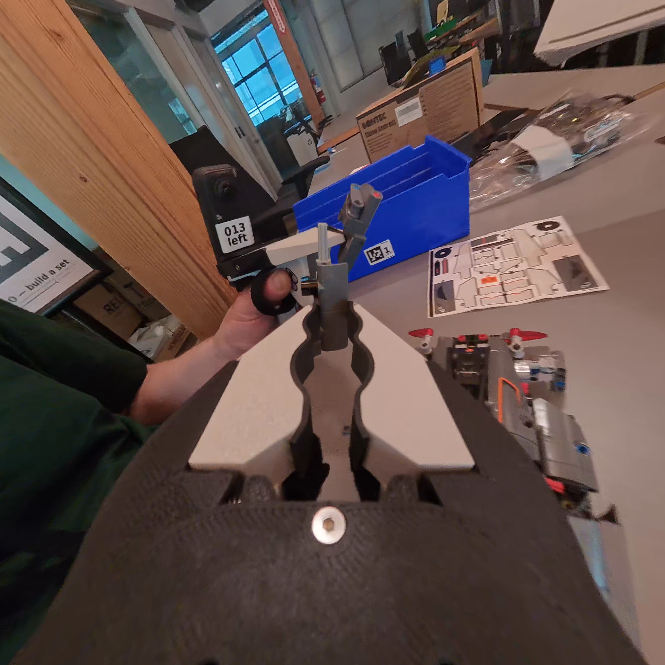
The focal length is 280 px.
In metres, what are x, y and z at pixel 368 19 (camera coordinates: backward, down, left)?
(-4.868, -5.454, -0.619)

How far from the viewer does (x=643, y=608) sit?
0.134 m

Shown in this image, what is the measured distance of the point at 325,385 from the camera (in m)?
0.328

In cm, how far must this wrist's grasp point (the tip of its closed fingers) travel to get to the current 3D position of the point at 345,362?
19.5

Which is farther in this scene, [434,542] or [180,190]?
[180,190]

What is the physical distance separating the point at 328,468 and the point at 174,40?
5495 millimetres

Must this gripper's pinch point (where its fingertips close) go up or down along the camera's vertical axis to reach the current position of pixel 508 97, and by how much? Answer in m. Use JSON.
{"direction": "up", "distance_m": 0.616}

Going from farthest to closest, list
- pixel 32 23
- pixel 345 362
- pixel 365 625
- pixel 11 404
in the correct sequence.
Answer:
1. pixel 32 23
2. pixel 345 362
3. pixel 11 404
4. pixel 365 625

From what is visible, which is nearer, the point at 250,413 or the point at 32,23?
the point at 250,413

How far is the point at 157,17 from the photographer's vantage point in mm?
3244

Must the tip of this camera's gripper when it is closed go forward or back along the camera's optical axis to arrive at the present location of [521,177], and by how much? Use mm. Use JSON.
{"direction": "forward", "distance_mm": 253}

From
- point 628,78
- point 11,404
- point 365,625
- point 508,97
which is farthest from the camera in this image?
point 508,97

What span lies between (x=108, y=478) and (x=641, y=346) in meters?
0.441

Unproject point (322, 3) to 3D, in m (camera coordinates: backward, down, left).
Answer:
(-4.788, -5.650, 0.169)

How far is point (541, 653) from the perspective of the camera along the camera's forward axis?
3.7 cm

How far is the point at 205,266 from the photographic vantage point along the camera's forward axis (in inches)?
22.69

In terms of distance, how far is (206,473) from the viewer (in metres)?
0.062

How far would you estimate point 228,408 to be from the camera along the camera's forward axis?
0.076 metres

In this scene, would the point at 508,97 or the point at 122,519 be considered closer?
the point at 122,519

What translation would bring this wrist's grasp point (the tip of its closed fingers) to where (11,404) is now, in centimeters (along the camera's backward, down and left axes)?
(-5.8, 6.9, 24.2)

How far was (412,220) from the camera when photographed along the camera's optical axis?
386 millimetres

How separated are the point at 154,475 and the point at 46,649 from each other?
1.00 inches

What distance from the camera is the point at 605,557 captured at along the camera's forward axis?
4.51 inches

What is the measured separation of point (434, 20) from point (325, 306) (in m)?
7.235

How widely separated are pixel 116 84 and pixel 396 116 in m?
0.591

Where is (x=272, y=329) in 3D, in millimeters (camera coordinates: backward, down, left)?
(-287, -3, 62)

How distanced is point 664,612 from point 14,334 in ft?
1.579
